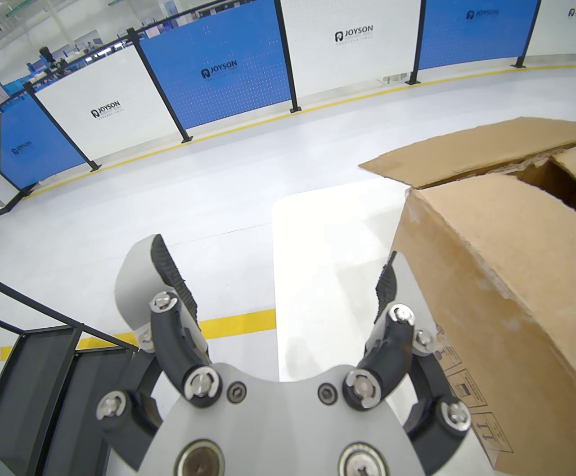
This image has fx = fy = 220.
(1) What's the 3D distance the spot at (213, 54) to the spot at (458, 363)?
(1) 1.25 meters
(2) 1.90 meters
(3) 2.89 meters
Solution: (3) 2.89 meters
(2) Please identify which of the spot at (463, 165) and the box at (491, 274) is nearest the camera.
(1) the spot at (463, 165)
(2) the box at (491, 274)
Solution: (2) the box at (491, 274)
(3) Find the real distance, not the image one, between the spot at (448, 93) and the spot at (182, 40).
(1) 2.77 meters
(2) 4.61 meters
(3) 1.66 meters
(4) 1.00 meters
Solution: (1) 2.77 meters
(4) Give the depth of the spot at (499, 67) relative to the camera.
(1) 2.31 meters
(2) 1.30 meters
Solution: (1) 2.31 meters
